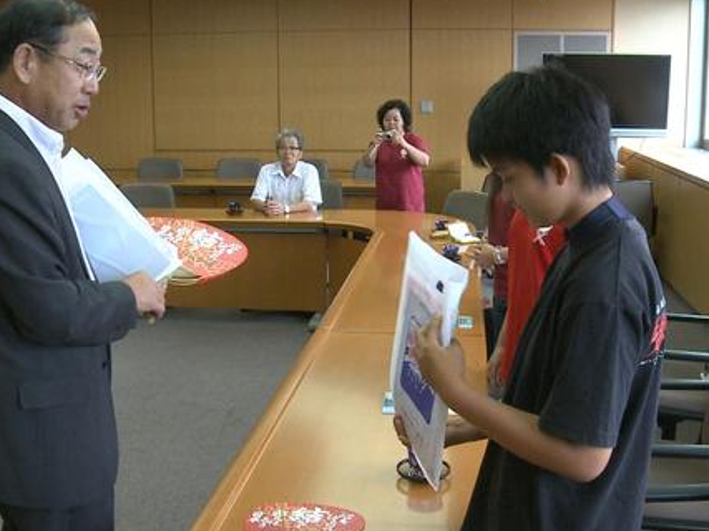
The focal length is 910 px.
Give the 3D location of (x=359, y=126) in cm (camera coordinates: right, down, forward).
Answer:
(5, -148, 974)

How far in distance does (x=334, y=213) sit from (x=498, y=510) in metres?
4.94

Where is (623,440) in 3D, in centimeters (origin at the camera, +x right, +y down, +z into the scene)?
(35, 23, 118)

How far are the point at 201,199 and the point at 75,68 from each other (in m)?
6.87

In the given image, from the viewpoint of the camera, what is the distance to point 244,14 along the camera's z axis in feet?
31.7

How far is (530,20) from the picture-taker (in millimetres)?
9293

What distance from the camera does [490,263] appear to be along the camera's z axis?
10.8ft

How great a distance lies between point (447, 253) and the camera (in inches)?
168

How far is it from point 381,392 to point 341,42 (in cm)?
771

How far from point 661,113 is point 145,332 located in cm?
428

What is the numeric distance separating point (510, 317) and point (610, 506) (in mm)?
1166

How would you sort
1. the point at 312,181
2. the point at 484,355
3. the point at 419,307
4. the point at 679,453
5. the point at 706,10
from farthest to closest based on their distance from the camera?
1. the point at 706,10
2. the point at 312,181
3. the point at 484,355
4. the point at 679,453
5. the point at 419,307

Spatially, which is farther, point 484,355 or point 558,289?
point 484,355

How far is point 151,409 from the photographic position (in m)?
4.48

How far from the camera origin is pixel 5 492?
5.67 ft

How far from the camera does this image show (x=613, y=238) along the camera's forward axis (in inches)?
44.3

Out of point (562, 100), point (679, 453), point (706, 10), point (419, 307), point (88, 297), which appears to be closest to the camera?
point (562, 100)

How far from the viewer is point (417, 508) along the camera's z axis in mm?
1723

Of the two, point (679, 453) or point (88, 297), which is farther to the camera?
point (679, 453)

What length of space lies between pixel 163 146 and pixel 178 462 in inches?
267

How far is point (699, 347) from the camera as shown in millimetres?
5045

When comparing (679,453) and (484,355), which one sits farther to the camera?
(484,355)

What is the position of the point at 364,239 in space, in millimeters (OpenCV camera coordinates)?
(62, -161, 5696)
